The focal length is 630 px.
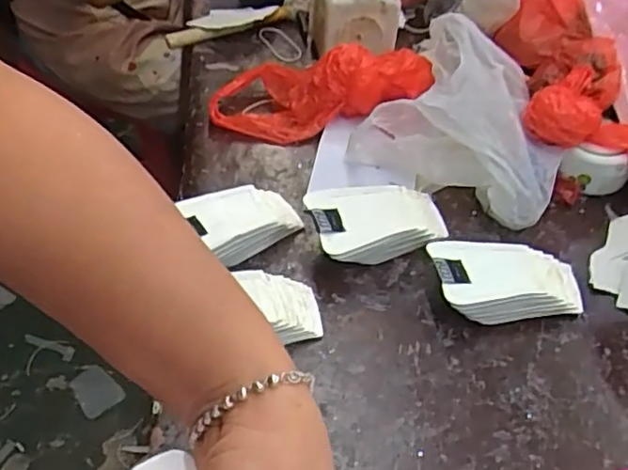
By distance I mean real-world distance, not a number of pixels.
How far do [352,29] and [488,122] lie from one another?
0.296 meters

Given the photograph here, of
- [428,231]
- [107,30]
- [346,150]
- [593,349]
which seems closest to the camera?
[593,349]

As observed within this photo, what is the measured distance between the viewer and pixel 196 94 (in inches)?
35.75

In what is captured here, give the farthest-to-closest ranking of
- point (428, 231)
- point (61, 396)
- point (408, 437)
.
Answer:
point (61, 396) → point (428, 231) → point (408, 437)

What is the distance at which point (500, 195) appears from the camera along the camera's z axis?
0.695 meters

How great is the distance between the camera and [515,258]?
651 mm

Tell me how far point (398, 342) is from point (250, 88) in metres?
0.443

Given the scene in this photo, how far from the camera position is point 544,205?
72.2 cm

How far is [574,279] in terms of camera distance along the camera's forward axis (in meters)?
0.674

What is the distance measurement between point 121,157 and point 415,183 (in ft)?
1.665

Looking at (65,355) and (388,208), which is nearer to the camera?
(388,208)

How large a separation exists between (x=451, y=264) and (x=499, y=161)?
133 millimetres

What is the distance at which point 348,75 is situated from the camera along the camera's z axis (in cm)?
80.2

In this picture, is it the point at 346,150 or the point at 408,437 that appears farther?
the point at 346,150

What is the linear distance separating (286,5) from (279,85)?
0.791 feet

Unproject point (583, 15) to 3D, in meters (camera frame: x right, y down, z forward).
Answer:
(0.346, -0.282, 0.811)

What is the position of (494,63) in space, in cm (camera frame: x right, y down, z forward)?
(22.1, -20.9, 77.0)

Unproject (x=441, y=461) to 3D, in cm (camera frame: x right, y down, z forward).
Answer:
(11.0, 19.6, 54.7)

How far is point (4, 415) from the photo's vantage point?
1.337m

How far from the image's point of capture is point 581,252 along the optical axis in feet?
2.351

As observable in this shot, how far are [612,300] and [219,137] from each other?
514 millimetres

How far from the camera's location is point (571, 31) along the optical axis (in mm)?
819

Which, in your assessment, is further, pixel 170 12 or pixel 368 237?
pixel 170 12
